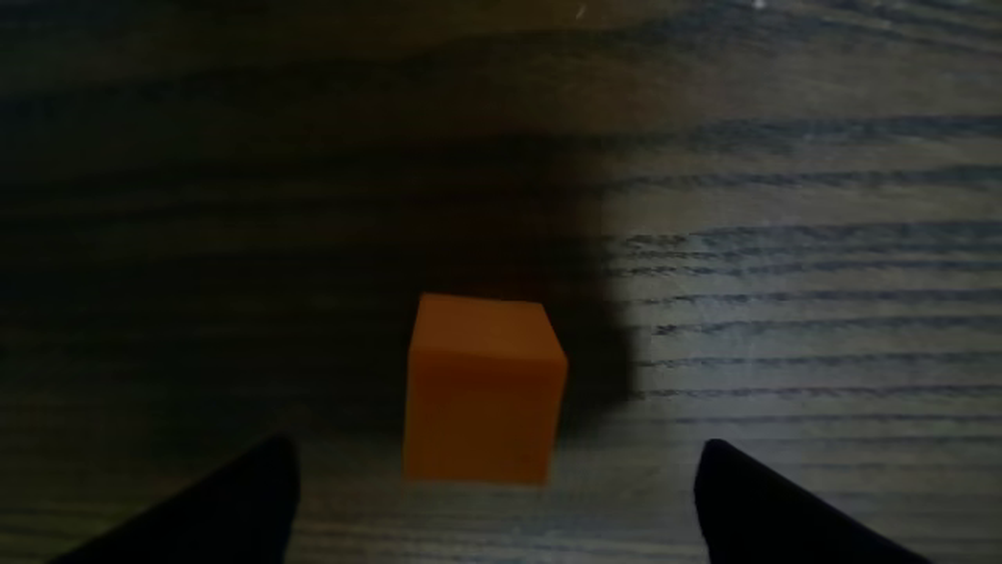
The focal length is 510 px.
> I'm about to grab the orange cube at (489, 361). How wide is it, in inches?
It measures about 0.9 in.
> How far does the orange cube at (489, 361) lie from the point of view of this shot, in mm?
That's 80 mm.
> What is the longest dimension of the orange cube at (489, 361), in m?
I make the orange cube at (489, 361) about 0.035 m.
